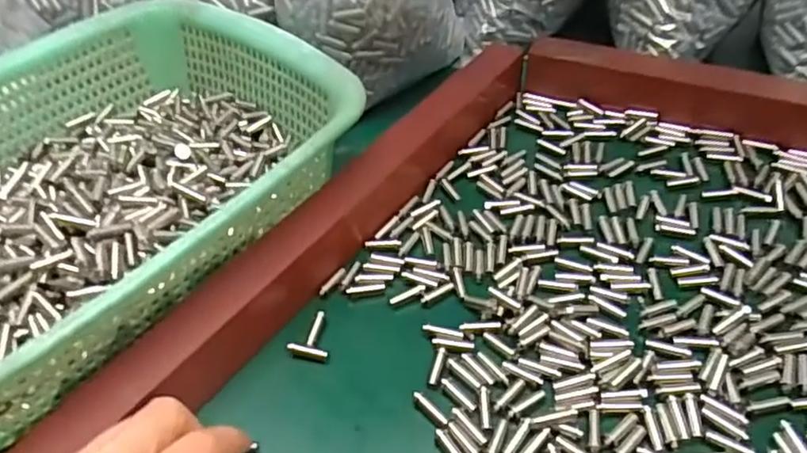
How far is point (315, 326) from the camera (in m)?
0.33
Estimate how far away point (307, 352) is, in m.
0.32
